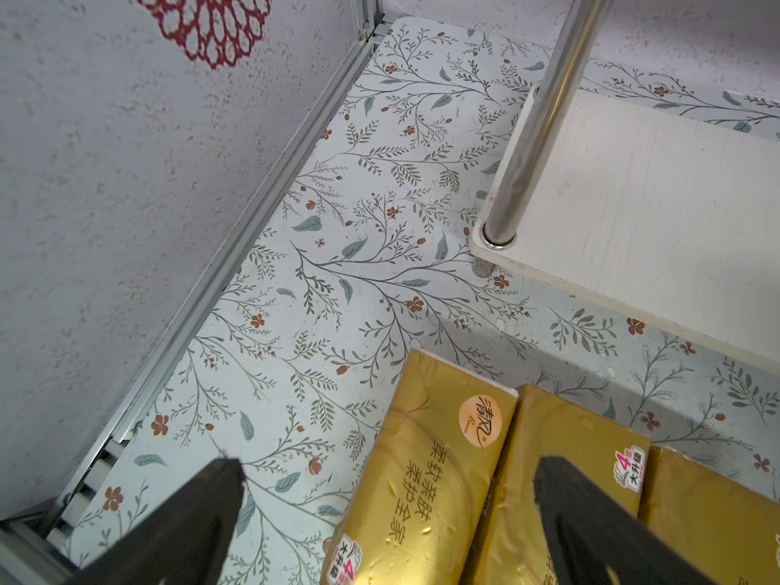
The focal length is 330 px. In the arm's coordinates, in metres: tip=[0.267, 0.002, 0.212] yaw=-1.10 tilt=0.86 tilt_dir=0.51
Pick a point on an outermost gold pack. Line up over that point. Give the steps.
Outermost gold pack: pixel (405, 533)
Spot straight below the gripper: (408, 451)
Error right in the picture ~ -0.003 m
Error up in the picture ~ -0.042 m
Picture right, in the arm's axes = (cos(yaw), sin(yaw)) = (cos(-1.10), sin(-1.10)) = (0.454, -0.891)
Picture up, in the arm's axes = (-sin(yaw), cos(yaw)) = (0.891, 0.454)
Move = error right * picture right + error up * picture up = -0.003 * (0.454, -0.891) + (-0.042) * (0.891, 0.454) = (-0.039, -0.016) m
Goal = tip + move = (0.267, 0.002) + (-0.039, -0.016) = (0.228, -0.014) m
Distance to move = sqrt((-0.039)**2 + (-0.016)**2) = 0.042 m
Lined up before moving (within 0.02 m)? 0.042 >= 0.02, so no
